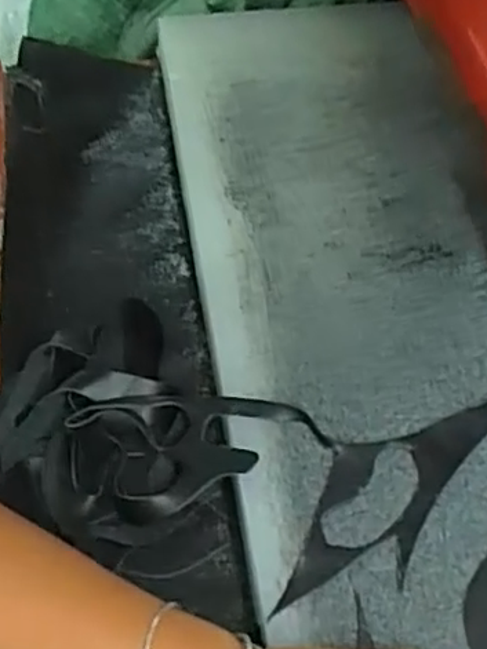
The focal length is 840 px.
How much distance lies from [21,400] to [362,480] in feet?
0.689

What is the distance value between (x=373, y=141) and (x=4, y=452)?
352 mm

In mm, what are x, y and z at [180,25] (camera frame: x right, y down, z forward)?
(-52, -244, 702)

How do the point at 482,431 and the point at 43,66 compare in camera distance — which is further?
the point at 43,66

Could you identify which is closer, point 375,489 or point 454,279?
point 375,489

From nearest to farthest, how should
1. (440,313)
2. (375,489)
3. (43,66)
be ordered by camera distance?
(375,489) → (440,313) → (43,66)

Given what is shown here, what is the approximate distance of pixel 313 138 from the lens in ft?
2.073

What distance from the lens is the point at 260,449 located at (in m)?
0.490

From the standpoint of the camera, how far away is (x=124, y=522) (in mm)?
484

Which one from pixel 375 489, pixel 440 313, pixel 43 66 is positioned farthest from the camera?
pixel 43 66

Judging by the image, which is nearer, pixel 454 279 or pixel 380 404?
pixel 380 404

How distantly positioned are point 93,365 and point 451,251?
0.258m

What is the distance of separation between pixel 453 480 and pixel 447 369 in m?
0.075

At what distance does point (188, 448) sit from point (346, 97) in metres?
0.315

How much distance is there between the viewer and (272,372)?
519 millimetres

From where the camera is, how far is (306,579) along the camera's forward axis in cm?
44.5

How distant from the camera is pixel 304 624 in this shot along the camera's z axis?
432 millimetres

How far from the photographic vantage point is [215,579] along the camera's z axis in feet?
1.582

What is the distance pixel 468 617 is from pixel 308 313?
0.210 m

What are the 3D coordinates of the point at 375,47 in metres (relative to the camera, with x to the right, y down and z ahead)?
(0.104, -0.217, 0.675)

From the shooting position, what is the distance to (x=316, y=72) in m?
0.659

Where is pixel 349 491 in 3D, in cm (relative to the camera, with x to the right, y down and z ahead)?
(6.1, 9.6, 47.6)

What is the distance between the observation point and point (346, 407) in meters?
0.509
